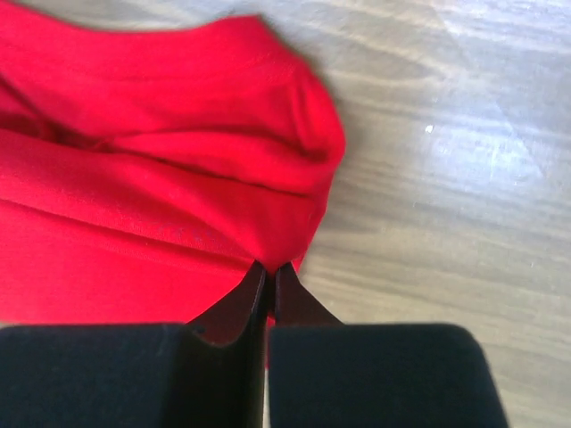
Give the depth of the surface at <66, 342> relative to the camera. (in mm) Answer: 33 millimeters.
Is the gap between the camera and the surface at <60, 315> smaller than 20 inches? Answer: Yes.
